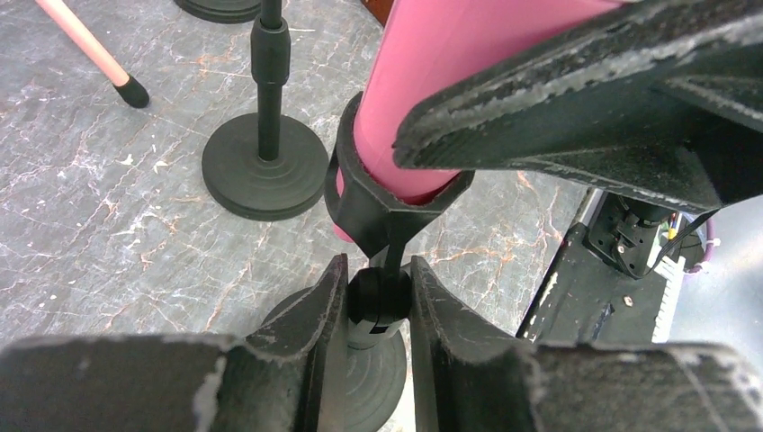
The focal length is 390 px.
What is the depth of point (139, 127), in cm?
33.7
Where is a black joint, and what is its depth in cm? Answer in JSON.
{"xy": [271, 40], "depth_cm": 22.9}
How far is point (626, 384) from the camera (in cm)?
3.2
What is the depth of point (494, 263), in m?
0.370
